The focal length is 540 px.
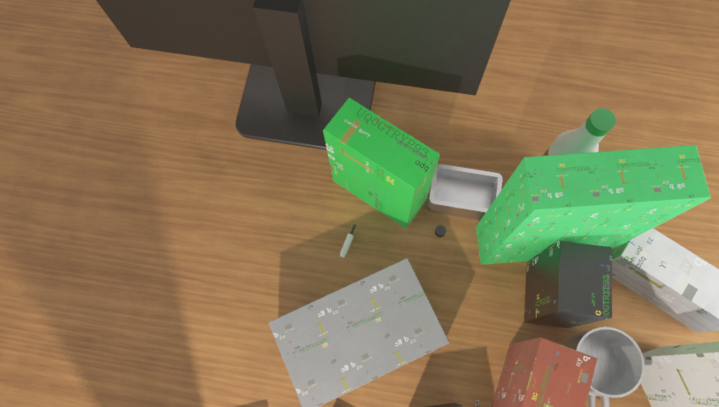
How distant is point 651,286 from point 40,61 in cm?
106.6

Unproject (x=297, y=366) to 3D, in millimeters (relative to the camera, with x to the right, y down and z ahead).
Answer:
(-83, 217, 713)

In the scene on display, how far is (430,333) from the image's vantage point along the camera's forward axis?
0.722m

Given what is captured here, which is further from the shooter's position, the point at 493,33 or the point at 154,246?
the point at 154,246

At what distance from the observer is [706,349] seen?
0.620 metres

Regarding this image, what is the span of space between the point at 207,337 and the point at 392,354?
0.285 m

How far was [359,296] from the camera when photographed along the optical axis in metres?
0.739

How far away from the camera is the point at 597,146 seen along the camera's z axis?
696mm

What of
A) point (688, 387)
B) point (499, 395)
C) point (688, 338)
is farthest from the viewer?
point (688, 338)

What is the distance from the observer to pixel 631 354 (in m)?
0.731

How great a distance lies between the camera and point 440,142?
2.922ft

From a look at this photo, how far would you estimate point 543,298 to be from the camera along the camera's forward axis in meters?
0.717

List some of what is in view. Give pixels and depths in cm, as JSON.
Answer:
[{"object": "monitor", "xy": [320, 45], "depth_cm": 74.5}, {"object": "plug", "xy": [347, 242], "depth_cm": 83.2}, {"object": "box", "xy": [589, 200], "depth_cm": 55.5}]

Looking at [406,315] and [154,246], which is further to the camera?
[154,246]

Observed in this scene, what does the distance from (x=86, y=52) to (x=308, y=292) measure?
0.592 meters

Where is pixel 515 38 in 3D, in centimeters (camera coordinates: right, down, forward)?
(27.6, -29.1, 94.7)

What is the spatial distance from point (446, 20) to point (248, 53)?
0.308 m

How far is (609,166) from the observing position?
56.6 centimetres
